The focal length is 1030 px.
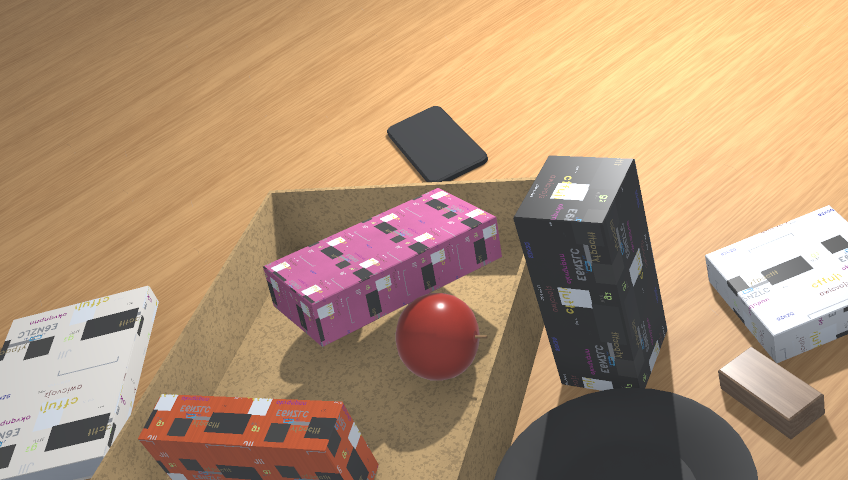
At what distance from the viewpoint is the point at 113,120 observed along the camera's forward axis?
146.0 centimetres

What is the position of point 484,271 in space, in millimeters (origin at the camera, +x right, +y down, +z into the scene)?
(57, 30, 973)

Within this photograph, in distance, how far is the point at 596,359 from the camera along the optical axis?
0.80 m

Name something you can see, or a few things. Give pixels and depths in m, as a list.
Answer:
- phone (437, 145): 1.155 m
- book (71, 384): 0.984 m

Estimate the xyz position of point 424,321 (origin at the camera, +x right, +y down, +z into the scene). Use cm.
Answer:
(0.0, 6.6, 83.6)

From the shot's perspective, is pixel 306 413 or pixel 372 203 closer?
pixel 306 413

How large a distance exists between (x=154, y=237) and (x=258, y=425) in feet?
1.56

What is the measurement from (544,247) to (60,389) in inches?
20.31

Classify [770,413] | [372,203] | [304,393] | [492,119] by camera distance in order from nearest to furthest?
[770,413]
[304,393]
[372,203]
[492,119]

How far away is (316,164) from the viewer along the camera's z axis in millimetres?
1213

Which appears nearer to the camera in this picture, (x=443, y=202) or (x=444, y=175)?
(x=443, y=202)

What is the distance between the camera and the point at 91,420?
0.94 m

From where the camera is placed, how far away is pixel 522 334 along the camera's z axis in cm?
84.2

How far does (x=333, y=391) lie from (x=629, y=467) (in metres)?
0.28

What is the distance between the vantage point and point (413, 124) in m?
1.21

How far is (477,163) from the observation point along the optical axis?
3.640ft

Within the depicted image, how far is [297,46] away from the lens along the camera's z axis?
1.48m

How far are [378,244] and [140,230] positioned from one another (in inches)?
17.64
